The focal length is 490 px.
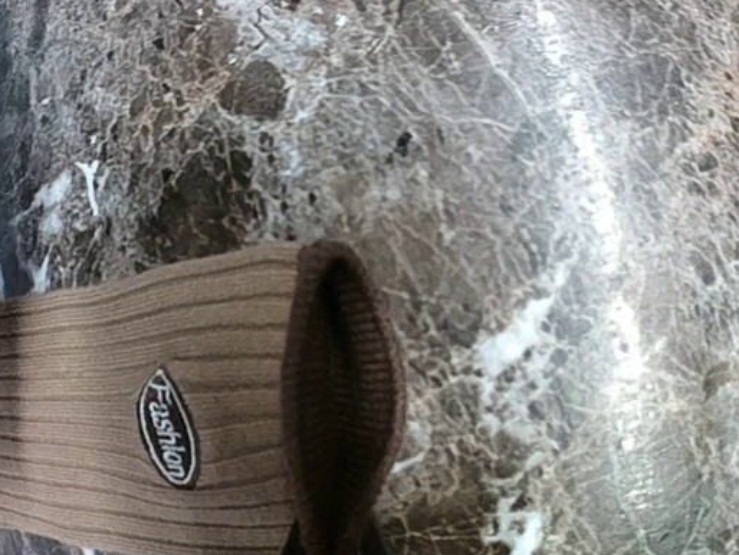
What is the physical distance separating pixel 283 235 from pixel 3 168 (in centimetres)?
10.0

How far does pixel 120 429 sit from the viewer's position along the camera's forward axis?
0.352 feet

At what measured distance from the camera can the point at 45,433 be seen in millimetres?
110

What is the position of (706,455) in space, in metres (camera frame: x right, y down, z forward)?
(0.073, 0.038, 0.085)

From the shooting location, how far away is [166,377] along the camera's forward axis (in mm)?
106

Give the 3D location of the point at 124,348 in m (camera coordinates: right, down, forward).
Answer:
(-0.059, 0.018, 0.109)

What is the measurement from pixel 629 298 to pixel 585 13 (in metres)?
0.06

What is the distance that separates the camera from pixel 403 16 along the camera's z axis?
0.335 ft

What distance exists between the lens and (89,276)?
0.11 m

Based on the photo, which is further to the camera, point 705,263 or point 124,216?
point 124,216

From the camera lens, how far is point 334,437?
97mm

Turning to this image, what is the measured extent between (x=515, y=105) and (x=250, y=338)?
75 mm

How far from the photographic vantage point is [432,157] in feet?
0.33

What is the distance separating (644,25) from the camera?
0.303 ft

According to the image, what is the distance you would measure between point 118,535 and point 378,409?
79 mm

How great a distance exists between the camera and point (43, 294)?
0.374 ft

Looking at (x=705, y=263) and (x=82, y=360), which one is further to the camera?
(x=82, y=360)

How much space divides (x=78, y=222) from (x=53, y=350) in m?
0.04

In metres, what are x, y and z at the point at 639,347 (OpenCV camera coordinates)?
(0.055, 0.014, 0.090)
